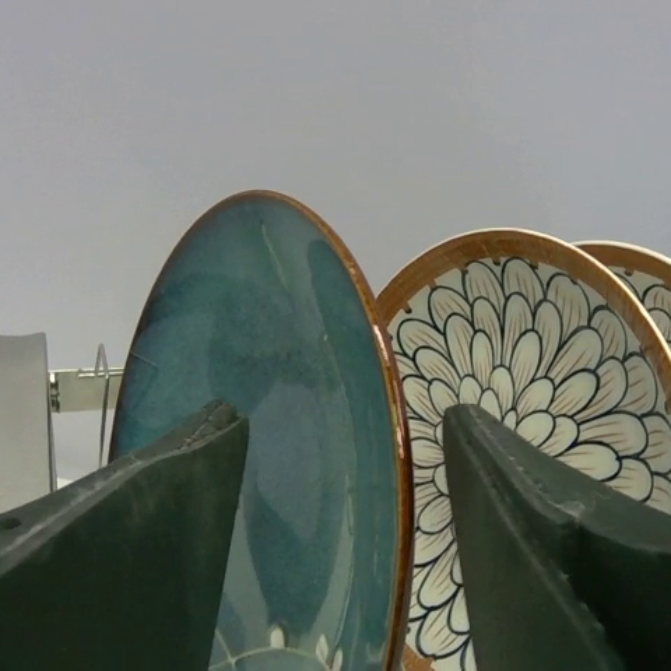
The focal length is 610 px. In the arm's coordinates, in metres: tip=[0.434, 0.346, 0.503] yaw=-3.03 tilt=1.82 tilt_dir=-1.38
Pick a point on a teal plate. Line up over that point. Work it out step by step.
Teal plate: at (260, 336)
Where the gripper would land: (272, 595)
Error right in the image: about -0.022 m
Error up in the image: about 0.064 m
Image right, in the arm's axes = (cos(yaw), sin(yaw)) = (cos(-3.03), sin(-3.03)) = (-0.994, -0.111)
Image up, in the arm's axes = (-sin(yaw), cos(yaw)) = (0.111, -0.994)
Move = error right * image right + error up * image up = -0.022 * (-0.994, -0.111) + 0.064 * (0.111, -0.994) = (0.029, -0.061) m
Goal = tip + move = (0.434, 0.346) + (0.029, -0.061) = (0.463, 0.285) m
Distance to move = sqrt(0.029^2 + (-0.061)^2) = 0.068 m
Lined up before moving (within 0.02 m)? 0.068 >= 0.02, so no
